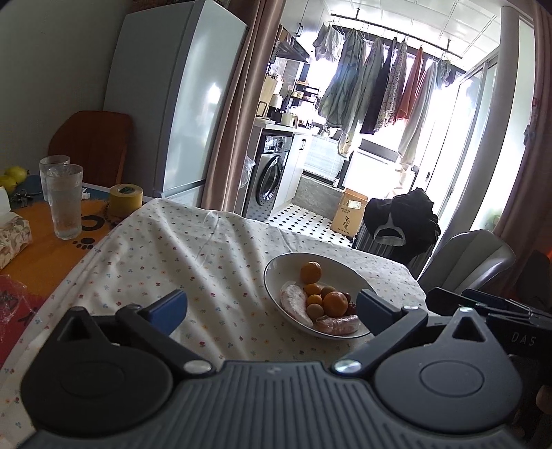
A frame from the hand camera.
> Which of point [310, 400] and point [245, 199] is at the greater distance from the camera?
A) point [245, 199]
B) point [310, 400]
A
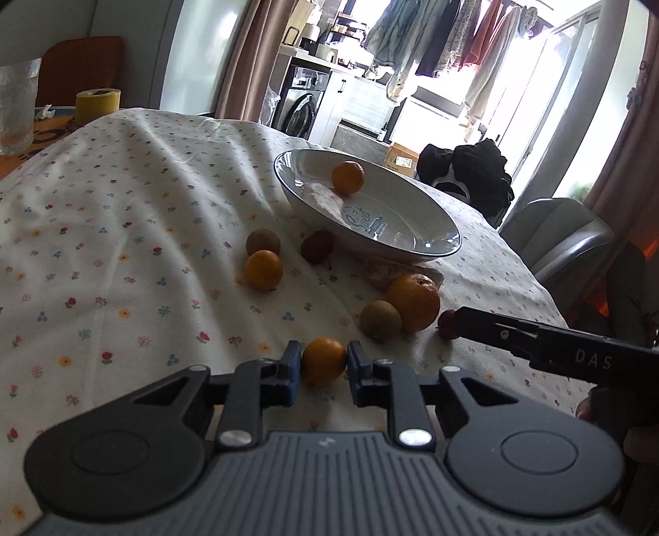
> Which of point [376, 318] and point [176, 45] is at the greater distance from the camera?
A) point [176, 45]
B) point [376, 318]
A
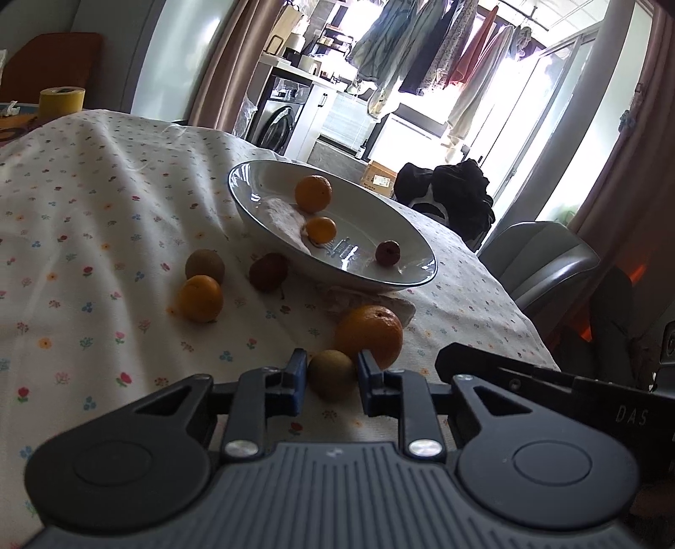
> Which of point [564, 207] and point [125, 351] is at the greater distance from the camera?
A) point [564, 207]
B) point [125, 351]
A
